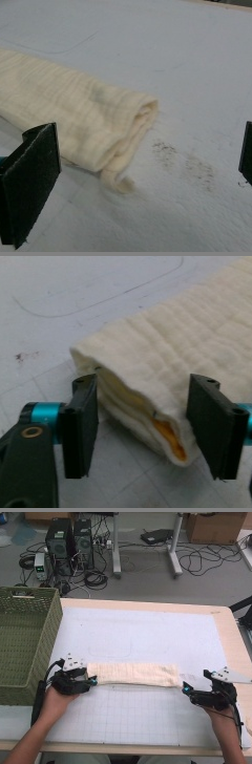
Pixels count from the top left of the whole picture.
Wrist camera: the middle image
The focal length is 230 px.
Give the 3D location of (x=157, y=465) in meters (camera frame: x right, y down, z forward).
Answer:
(0.014, 0.037, 0.103)

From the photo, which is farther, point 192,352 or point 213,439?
point 192,352

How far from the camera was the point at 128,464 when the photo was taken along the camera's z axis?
102 millimetres

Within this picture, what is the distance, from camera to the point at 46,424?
0.232ft

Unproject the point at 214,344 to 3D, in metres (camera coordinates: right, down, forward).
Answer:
(0.046, -0.019, 0.118)

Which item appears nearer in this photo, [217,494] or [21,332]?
[217,494]

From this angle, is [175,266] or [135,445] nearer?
[135,445]

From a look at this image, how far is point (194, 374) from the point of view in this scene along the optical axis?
0.104m

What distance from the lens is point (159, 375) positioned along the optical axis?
0.100 m

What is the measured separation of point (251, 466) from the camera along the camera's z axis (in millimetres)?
95

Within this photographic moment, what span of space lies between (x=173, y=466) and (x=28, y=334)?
0.112 meters

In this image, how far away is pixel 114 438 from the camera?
0.106 metres

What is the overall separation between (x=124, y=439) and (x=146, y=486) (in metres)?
0.022

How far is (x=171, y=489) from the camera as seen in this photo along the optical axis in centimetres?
9.7

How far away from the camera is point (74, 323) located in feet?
0.480

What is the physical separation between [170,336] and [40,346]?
0.248 ft

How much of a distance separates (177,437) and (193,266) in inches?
6.34
